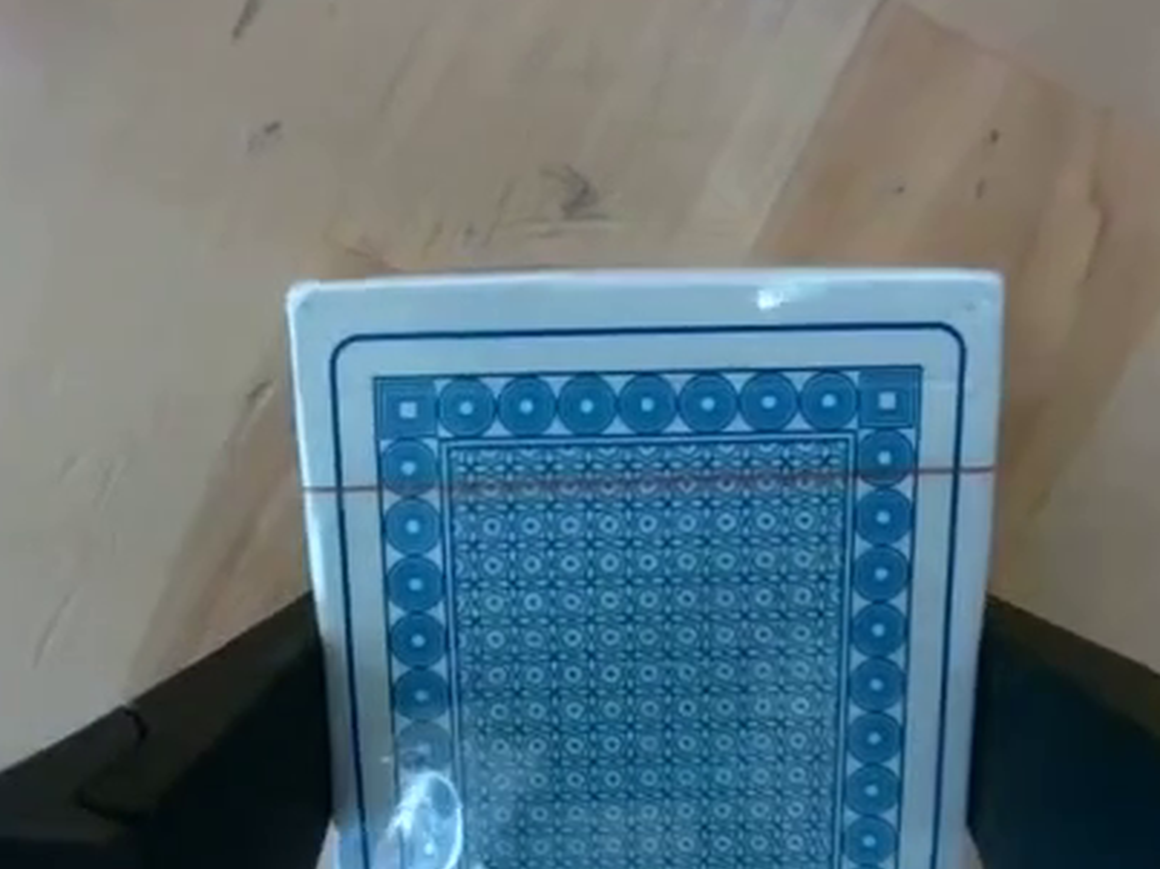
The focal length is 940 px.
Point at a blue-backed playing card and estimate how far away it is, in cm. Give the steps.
Location: (649, 464)
Edges: (323, 620), (977, 620)
Size in the image = 977 − 323 = 654 px
Actual size ≈ 6.2 cm
Depth = focal length × actual size ÷ size in the image = 940 × 6.2 ÷ 654 = 8.9 cm
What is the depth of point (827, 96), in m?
0.090
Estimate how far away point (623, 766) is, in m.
0.090
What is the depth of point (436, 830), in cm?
9.1
